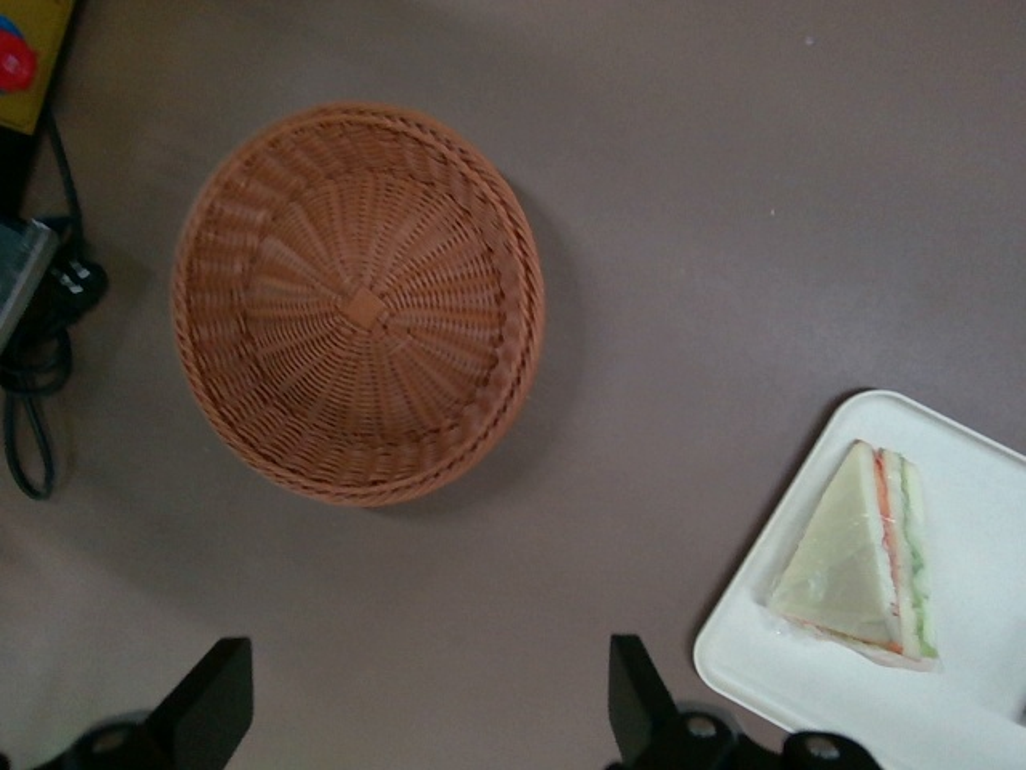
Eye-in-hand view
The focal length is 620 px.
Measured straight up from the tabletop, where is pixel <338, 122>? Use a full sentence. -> Measured up from the tabletop, pixel <338, 122> is at 5.1 cm.
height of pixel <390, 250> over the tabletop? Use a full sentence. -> Measured up from the tabletop, pixel <390, 250> is at 1.9 cm.
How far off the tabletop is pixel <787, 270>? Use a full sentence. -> Relative to the tabletop, the height of pixel <787, 270> is 0.0 cm.
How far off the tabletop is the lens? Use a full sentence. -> The lens's height over the tabletop is 48.6 cm.
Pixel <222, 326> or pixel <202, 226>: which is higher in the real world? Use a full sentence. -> The one that's higher is pixel <202, 226>.
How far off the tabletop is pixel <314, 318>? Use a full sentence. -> Relative to the tabletop, the height of pixel <314, 318> is 1.5 cm.
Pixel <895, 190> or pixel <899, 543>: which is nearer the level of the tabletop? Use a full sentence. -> The one that's lower is pixel <895, 190>.
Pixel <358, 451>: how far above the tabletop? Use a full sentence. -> Measured up from the tabletop, pixel <358, 451> is at 2.4 cm.
